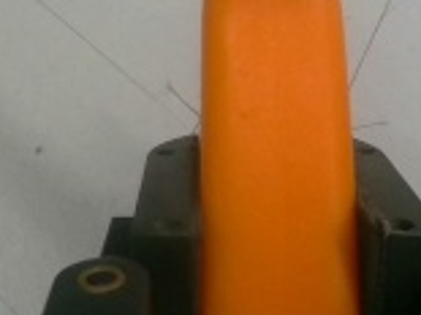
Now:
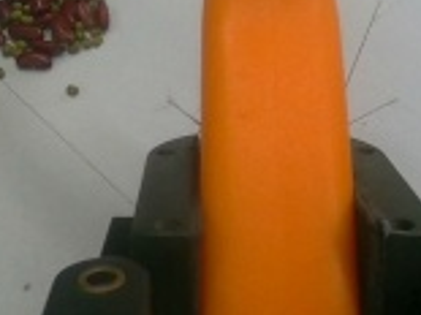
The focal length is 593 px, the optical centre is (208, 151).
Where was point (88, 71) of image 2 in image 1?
out of view
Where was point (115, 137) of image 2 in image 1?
[120, 28]
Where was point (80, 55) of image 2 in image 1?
out of view
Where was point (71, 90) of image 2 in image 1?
out of view
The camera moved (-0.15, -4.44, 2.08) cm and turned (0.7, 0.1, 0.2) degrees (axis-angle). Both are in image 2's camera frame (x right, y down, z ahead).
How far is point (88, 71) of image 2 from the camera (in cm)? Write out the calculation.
Same point in image 1: out of view, so can't triangulate
Depth ≈ 25.1 cm
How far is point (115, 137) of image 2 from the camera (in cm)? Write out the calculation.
Same point in image 1: (120, 28)
Lens distortion: small
With the camera's turn undone = (120, 28) rotated by (-0.7, -0.1, -0.2) degrees = (119, 36)
Parallax in y = 36 − 137 = -101 px
Pixels from centre = 36 − 151 = -115 px
Depth = (focal length × move down − pixels from centre × move ahead) ÷ parallax = (593 × (-4.44) − (-115) × 2.08) ÷ (-101) = (-2632.92 − (-239.2)) ÷ (-101) = -2393.72 ÷ (-101) = 23.7 cm
